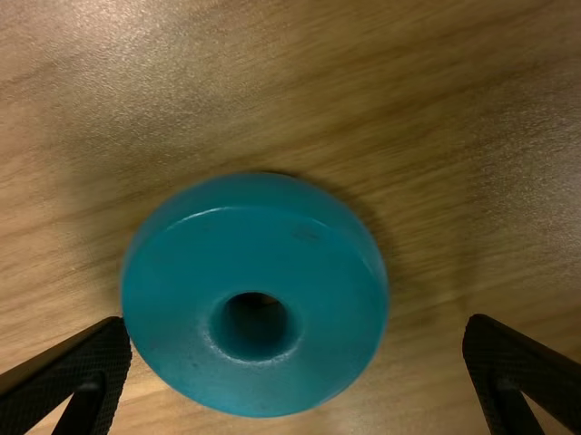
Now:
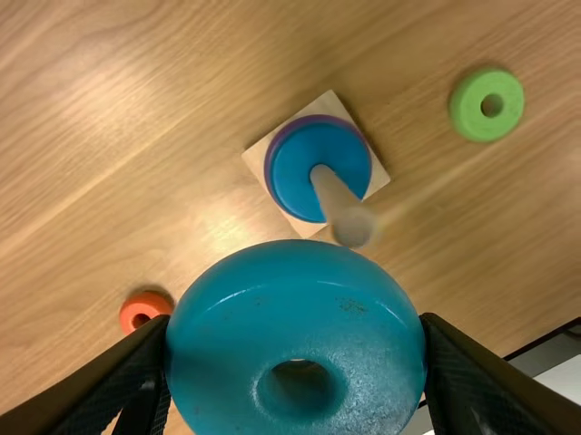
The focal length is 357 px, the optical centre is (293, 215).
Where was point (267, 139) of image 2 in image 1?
out of view
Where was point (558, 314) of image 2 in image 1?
out of view
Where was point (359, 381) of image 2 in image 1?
moved
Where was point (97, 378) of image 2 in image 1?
on the gripper
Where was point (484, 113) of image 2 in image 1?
out of view
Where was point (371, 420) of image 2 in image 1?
moved
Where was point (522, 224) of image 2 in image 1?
out of view
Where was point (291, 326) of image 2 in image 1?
moved
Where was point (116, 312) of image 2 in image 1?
out of view
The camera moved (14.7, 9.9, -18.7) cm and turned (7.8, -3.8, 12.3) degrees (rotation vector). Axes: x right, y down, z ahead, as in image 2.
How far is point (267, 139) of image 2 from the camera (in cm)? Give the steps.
In image 1: out of view, so can't triangulate
Depth ≈ 26.3 cm
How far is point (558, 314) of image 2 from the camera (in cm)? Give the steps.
In image 1: out of view, so can't triangulate
Depth ≈ 32.8 cm
